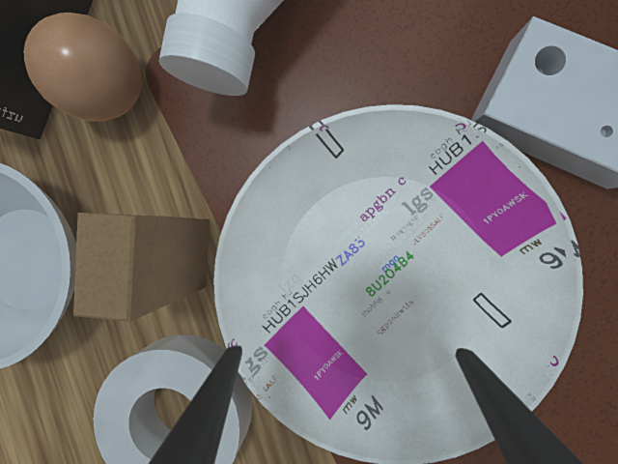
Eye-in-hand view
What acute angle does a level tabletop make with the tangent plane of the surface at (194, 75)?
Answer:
~90°
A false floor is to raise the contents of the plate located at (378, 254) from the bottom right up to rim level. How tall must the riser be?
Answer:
~16mm
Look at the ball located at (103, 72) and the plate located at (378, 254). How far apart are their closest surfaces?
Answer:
~61mm
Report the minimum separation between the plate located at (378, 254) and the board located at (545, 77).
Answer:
~5mm
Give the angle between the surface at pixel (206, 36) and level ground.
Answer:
~19°
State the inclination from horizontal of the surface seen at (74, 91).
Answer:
~50°
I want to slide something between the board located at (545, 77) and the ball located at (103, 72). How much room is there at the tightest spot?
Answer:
~138mm
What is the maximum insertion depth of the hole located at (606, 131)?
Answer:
~3mm
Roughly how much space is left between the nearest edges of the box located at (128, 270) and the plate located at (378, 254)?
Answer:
~11mm
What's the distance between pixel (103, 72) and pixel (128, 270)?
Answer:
~79mm
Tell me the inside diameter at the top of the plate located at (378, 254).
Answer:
~134mm
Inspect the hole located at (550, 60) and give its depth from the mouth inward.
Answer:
~14mm
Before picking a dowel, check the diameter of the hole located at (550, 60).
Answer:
~11mm
